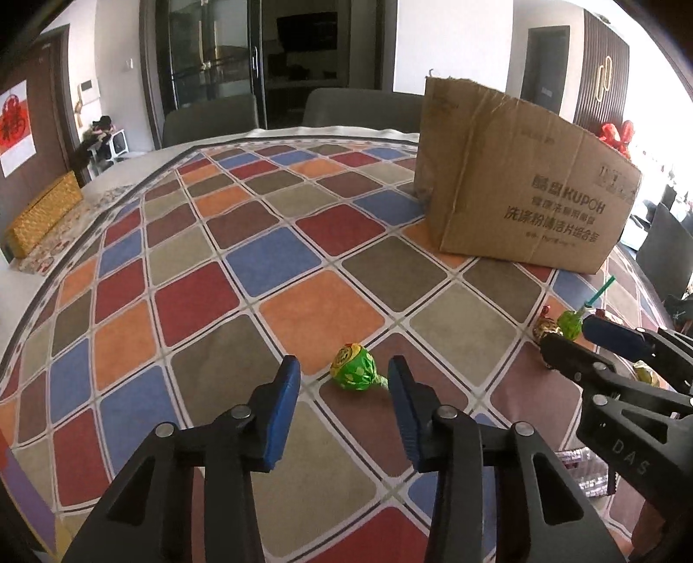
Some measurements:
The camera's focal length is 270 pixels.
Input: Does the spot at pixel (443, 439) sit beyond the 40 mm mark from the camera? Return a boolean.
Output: True
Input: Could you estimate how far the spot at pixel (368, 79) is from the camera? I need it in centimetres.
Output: That's 108.7 cm.
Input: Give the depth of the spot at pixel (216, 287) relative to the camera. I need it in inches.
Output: Its depth is about 7.7 in.
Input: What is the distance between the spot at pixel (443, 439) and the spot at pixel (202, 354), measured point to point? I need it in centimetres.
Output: About 15.2 cm, straight-line.
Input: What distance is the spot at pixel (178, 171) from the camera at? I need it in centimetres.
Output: Somewhere near 40.7 cm.
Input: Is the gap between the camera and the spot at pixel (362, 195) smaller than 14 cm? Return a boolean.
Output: False
